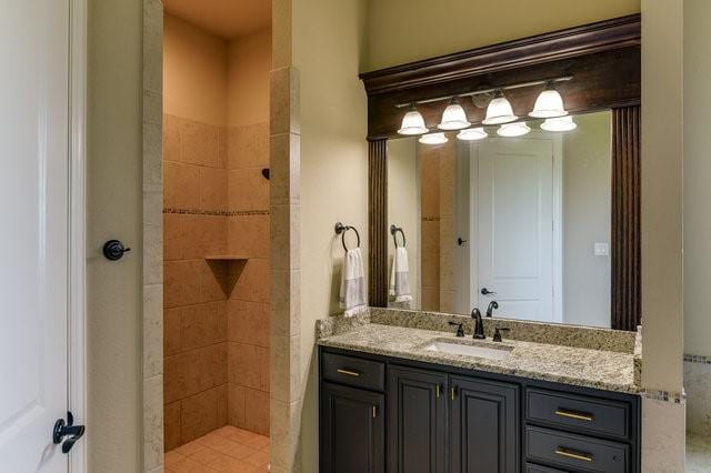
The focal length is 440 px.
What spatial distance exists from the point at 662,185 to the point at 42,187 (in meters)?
1.86

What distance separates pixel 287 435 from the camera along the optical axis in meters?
2.21

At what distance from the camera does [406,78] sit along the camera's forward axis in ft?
8.67

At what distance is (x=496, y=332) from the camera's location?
92.3 inches

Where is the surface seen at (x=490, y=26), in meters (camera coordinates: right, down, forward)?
(0.74, -1.16, 2.44)

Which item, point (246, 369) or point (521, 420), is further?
point (246, 369)

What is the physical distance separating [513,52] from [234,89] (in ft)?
6.61

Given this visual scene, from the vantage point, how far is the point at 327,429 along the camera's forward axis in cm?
234

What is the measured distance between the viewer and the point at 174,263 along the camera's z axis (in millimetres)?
2975

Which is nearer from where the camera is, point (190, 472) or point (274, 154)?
point (274, 154)

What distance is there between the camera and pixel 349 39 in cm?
266

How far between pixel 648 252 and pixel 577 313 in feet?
2.51

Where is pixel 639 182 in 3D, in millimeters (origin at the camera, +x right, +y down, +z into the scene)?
(1318, -250, 2055)

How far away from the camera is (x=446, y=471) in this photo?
2008 mm

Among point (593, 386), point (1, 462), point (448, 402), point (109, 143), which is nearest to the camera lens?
point (1, 462)

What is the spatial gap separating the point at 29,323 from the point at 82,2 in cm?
90

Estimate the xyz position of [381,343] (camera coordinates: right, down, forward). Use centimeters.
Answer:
(13, 55, 228)

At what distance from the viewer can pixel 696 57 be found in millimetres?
2008

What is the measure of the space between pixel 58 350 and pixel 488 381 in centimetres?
158

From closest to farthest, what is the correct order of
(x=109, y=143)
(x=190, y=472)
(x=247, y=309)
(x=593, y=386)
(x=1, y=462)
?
(x=1, y=462), (x=109, y=143), (x=593, y=386), (x=190, y=472), (x=247, y=309)

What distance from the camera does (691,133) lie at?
2.01 meters

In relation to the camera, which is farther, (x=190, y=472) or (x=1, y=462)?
(x=190, y=472)

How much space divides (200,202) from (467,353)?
2.06m
